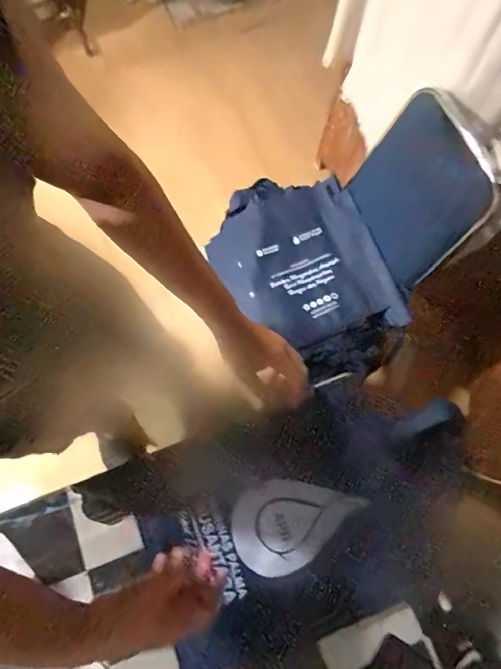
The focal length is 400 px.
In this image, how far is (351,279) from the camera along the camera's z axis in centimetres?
100.7

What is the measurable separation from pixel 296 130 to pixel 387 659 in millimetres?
1896

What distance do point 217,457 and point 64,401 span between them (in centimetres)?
25.6

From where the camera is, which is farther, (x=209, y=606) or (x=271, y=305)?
(x=271, y=305)

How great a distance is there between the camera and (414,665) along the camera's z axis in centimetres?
54.8

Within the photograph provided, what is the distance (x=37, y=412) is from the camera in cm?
60.6

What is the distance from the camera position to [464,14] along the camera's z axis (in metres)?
1.018

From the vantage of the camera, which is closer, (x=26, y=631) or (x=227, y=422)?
(x=26, y=631)

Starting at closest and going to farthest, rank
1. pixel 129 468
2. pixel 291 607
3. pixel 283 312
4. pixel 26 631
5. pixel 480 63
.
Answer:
pixel 26 631 < pixel 291 607 < pixel 129 468 < pixel 283 312 < pixel 480 63

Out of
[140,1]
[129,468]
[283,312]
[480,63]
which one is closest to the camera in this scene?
[129,468]

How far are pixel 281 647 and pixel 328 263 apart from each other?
0.789 metres

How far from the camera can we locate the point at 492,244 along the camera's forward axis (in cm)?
102.0

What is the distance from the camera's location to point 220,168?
85.81 inches

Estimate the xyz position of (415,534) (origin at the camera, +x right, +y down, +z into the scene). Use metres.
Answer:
(0.240, 0.291, 0.580)

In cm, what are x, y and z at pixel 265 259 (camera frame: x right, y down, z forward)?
(3.9, -19.2, 102.3)

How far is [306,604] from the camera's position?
554 millimetres

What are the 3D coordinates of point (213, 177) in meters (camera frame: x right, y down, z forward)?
(-0.209, -0.870, 2.213)

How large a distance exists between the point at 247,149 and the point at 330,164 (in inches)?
23.86

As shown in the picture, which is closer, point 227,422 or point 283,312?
point 227,422

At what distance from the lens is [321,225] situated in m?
1.036

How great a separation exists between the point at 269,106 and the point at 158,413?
1864mm

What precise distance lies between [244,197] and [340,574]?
90.6 cm

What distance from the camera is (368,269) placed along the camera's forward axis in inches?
39.82
